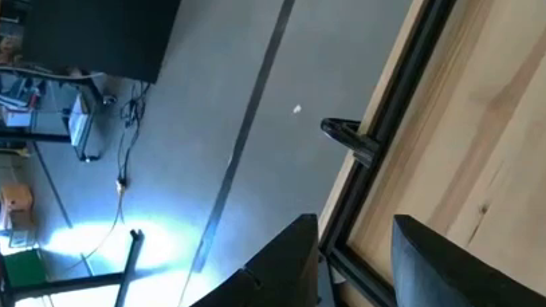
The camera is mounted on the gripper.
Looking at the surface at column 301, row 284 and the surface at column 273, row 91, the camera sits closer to the surface at column 301, row 284.
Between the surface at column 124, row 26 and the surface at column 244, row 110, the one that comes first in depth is the surface at column 244, row 110.
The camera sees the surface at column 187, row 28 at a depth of 8.7 ft.
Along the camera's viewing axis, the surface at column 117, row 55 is 9.1 ft out.
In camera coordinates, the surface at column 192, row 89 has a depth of 8.4 ft.
